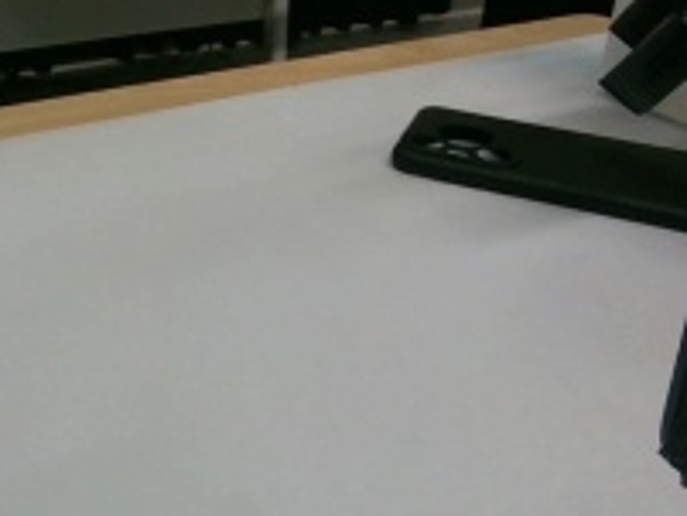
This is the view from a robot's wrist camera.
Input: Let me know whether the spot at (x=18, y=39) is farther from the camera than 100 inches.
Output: No.
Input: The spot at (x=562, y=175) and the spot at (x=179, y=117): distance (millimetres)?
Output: Approx. 216 millimetres.
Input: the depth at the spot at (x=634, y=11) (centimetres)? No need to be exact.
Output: Approx. 42 centimetres.
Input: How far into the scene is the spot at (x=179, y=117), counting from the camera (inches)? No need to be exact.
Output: Approx. 17 inches.
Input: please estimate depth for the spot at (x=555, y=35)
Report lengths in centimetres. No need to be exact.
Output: Approx. 68 centimetres.
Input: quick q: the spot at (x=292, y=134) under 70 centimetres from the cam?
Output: Yes.
